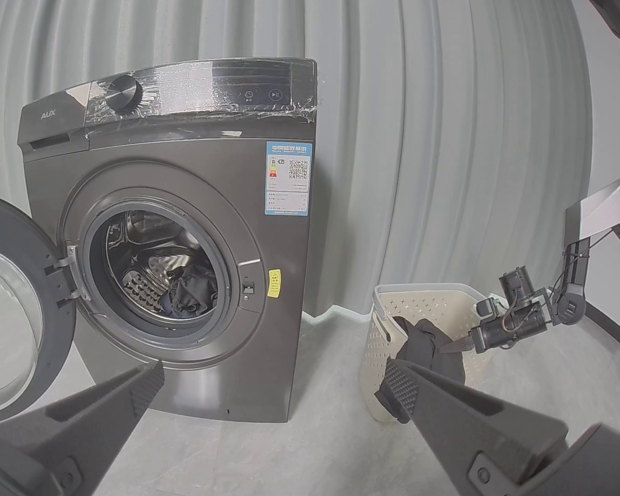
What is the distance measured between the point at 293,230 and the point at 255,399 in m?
0.442

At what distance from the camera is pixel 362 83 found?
81.7 cm

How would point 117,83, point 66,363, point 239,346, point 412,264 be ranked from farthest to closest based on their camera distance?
point 412,264 → point 66,363 → point 239,346 → point 117,83

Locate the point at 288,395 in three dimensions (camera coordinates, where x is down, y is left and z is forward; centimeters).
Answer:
(36.2, 4.3, 51.9)

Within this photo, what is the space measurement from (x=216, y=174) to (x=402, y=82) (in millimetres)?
841

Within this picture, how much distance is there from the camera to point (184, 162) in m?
0.307

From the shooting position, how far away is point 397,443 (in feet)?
1.790

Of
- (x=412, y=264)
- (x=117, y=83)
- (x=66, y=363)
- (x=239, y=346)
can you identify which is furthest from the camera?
(x=412, y=264)

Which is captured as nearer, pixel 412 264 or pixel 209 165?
pixel 209 165

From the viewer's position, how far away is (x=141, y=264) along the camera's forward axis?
0.656 m

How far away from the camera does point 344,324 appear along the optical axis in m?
1.059

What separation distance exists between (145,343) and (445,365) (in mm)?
659

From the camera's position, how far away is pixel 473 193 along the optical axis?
1028mm

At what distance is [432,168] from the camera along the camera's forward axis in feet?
3.052

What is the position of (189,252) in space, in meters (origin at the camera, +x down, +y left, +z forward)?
(0.014, 0.362, 0.651)

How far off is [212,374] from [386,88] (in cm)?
108.7

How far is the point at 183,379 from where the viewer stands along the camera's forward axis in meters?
0.467

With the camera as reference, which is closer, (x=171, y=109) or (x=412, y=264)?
(x=171, y=109)

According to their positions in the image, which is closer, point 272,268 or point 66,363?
point 272,268

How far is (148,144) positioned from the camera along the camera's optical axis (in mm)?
285

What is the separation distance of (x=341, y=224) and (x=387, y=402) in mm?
668

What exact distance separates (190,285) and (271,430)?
1.530 ft

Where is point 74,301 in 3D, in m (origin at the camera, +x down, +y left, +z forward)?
(0.120, 0.497, 0.344)
